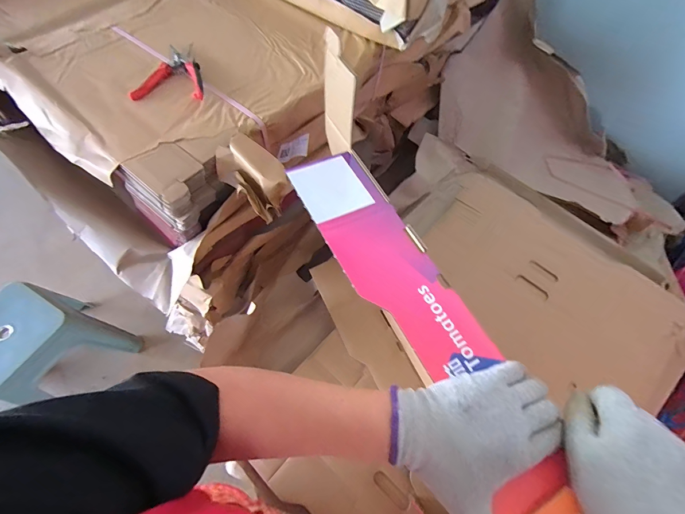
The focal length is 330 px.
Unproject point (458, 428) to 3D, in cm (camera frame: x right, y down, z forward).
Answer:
(9.0, 13.3, 25.8)

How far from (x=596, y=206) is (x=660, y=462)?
101.1cm

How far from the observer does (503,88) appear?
984mm

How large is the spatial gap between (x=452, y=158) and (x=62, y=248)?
6.203 ft

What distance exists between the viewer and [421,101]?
1.04 m

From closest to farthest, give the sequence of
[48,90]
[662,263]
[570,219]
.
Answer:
[48,90], [570,219], [662,263]

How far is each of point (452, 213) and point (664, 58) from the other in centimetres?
126.9

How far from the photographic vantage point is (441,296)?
35.2 cm

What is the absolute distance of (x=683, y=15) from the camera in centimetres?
116.7

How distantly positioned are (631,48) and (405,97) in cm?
106.2

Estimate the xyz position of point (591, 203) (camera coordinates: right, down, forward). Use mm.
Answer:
(764, -165, 1021)

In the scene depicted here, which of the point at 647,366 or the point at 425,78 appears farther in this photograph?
the point at 425,78

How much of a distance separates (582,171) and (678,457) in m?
1.26

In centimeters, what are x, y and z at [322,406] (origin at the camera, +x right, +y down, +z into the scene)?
(-1.6, 12.1, 26.9)

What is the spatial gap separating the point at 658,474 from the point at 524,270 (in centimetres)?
50.7

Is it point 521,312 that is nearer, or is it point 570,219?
point 521,312

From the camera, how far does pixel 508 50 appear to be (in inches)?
44.08

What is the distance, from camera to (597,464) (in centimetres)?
24.5

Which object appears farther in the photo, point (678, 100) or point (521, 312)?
point (678, 100)

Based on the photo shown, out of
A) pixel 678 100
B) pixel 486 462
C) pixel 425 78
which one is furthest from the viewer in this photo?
pixel 678 100

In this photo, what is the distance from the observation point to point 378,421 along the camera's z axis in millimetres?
268

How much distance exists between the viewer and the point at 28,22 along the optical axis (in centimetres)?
74.9

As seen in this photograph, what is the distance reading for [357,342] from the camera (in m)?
0.62
